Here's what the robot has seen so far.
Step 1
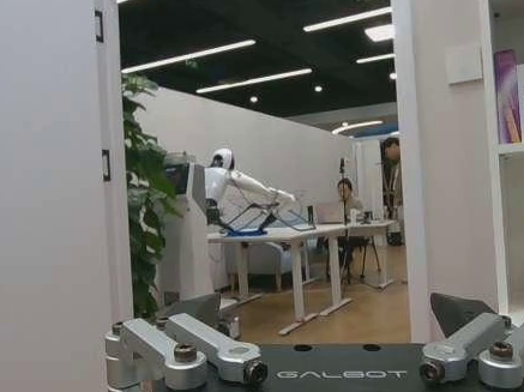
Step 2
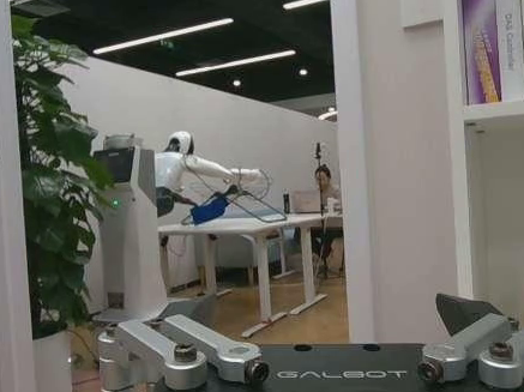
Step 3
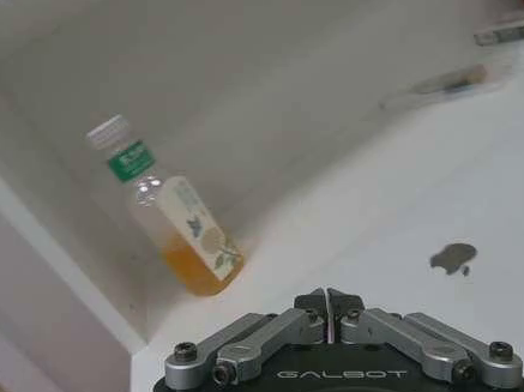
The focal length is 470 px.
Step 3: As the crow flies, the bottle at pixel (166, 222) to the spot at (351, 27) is 0.41 m.
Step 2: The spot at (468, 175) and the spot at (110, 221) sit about 2.42 m from each other.
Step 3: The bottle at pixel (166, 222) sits 0.46 m from the camera.
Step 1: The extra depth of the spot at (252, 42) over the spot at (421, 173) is 5.96 m.
